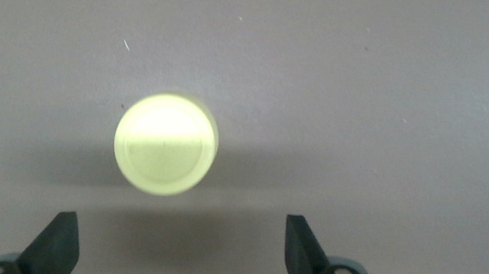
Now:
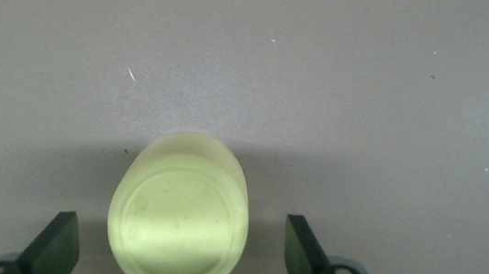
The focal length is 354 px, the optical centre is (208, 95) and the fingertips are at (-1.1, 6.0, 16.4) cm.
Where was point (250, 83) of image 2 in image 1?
[222, 52]
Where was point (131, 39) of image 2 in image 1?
[126, 16]
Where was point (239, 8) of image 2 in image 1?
out of view
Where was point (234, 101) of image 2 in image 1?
[209, 66]
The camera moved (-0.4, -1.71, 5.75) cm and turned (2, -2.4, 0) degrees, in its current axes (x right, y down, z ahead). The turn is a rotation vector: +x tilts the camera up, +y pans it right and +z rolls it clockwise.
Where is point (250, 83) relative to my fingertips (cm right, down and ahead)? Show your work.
Match in image 1: (222, 52)
Lens distortion: small
With the camera's turn undone = (222, 52) rotated by (-2, 2.4, 0) degrees = (237, 64)
Shift in y = 64 - 83 = -19 px
Pixels from centre = 64 - 95 = -31 px
Depth = (focal length · move down - pixels from centre · move ahead) / shift = (354 · (-1.71) - (-31) · 5.75) / (-19) = (-605.34 - (-178.25)) / (-19) = -427.09 / (-19) = 22.5 cm
Right of the camera = (x - centre x) · depth / focal length = (250 - 208) · 22.5 / 354 = 2.7 cm
Down from the camera = (y - centre y) · depth / focal length = (83 - 95) · 22.5 / 354 = -0.8 cm
Offset = (right, down, depth) - fingertips = (2.7, -0.8, 22.5) - (-1.1, 6.0, 16.4) = (3.8, -6.8, 6.1) cm
Between the fingers? no
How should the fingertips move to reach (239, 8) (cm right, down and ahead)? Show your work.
Match in image 1: out of view, so can't triangulate
Depth by eye ≈ 23.4 cm
Right of the camera = (x - centre x) · depth / focal length = (239 - 208) · 23.4 / 354 = 2.0 cm
Down from the camera = (y - centre y) · depth / focal length = (8 - 95) · 23.4 / 354 = -5.8 cm
Offset = (right, down, depth) - fingertips = (2.0, -5.8, 23.4) - (-1.1, 6.0, 16.4) = (3.1, -11.8, 7.0) cm
Between the fingers? no
